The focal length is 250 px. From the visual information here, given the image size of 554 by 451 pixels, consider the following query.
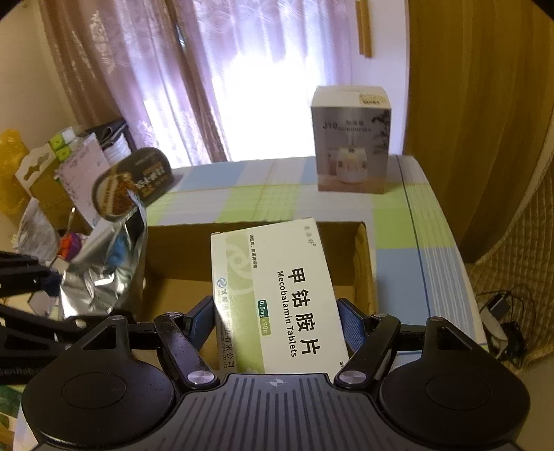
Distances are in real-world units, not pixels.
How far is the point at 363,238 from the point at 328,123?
0.784 feet

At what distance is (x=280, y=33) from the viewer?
0.98 meters

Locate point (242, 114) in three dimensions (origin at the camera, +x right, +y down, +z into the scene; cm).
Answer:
(-18.9, -67.7, 131.4)

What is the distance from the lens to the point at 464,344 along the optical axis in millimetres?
63

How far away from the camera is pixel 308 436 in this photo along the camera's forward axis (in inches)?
1.53

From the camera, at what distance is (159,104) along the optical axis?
49.15 inches

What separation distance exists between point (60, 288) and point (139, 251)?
80 mm

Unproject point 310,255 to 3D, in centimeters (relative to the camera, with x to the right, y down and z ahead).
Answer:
(1.8, 1.0, 13.7)

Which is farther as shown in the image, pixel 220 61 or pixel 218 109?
pixel 218 109

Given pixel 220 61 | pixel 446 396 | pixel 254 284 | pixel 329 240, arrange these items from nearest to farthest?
1. pixel 446 396
2. pixel 254 284
3. pixel 329 240
4. pixel 220 61

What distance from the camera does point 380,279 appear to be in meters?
0.36

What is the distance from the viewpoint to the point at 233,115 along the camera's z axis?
4.328 feet

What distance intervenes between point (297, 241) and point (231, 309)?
0.05 m

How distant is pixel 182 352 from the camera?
2.68 inches

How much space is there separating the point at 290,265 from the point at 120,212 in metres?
0.54

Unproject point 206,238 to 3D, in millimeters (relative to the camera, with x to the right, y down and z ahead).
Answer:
(-88, 2, 315)

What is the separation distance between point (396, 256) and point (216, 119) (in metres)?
1.27

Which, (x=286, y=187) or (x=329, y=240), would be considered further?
(x=286, y=187)

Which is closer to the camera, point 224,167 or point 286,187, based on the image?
point 286,187

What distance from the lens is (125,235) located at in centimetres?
14.2

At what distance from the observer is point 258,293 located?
0.13 metres

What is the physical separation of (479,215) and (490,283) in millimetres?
226

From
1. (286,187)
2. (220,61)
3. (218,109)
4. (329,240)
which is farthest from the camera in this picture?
(218,109)
